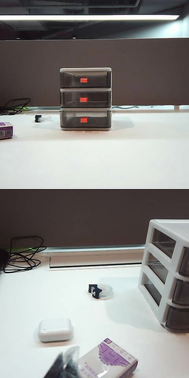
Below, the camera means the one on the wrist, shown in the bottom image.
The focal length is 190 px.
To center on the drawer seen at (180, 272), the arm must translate right.
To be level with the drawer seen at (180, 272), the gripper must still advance 193 millimeters.
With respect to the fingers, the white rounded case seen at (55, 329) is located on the left.
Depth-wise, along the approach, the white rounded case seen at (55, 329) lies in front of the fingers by 163 millimeters.
